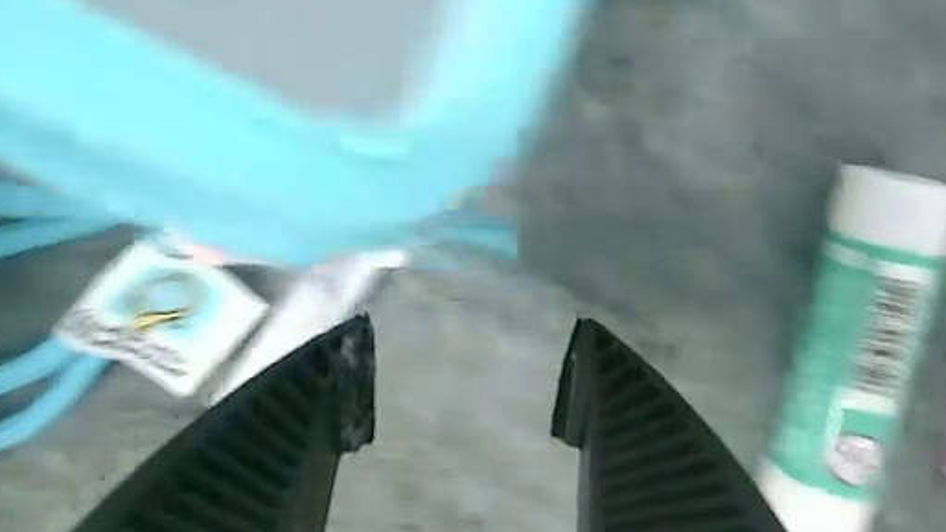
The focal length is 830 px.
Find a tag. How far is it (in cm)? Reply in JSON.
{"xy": [157, 310], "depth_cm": 15.8}
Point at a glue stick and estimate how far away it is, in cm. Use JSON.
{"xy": [845, 381], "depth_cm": 15.0}
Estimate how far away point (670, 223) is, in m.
0.161
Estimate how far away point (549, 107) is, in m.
0.156
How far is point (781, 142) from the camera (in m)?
0.158
